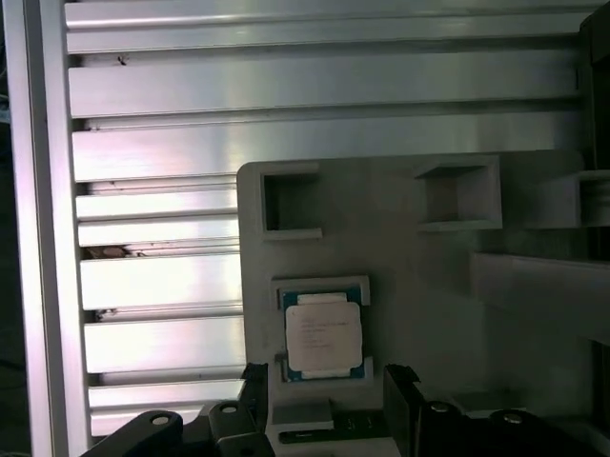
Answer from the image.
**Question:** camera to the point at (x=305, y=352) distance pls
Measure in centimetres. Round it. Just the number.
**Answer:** 22

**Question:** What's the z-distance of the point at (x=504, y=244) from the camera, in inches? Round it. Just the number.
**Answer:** 9

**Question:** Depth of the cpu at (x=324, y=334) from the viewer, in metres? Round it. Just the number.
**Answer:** 0.22

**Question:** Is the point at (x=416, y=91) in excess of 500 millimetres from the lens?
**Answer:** nope

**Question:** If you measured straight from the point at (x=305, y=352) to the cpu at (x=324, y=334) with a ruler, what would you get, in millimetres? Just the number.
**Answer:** 15

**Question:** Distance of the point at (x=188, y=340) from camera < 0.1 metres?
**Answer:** nope

